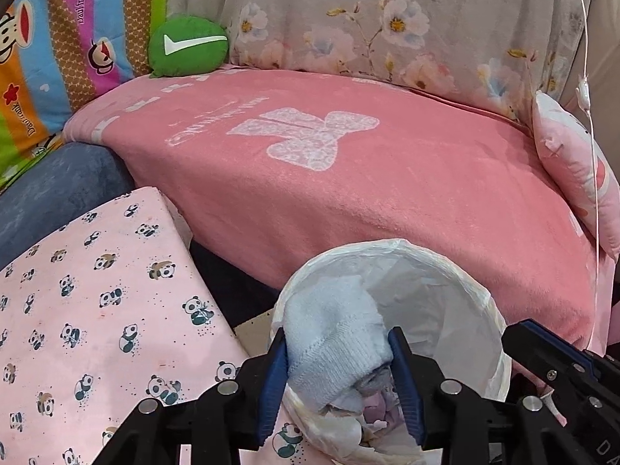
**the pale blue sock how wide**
Approximately 3.7 cm

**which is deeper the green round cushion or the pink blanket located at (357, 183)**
The green round cushion

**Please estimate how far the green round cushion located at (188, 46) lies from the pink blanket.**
Approximately 102.8 cm

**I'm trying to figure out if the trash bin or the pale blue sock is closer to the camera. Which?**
The pale blue sock

